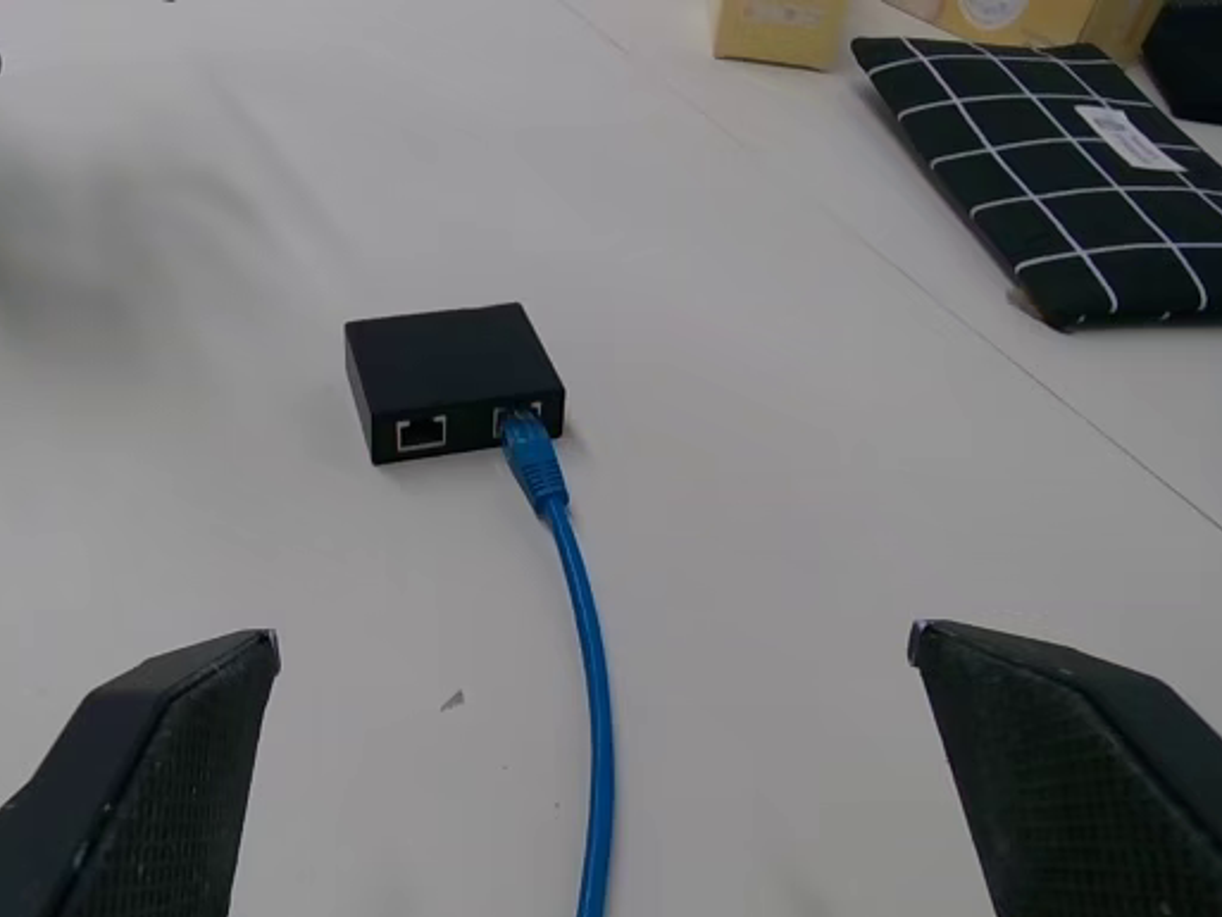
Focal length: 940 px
Is the small black box at (437, 379)'s width under 4 cm?
(1) Yes
(2) No
2
What's the depth of the small black box at (437, 379) in this frame?
(1) 27.0 cm
(2) 42.6 cm
(3) 17.1 cm
1
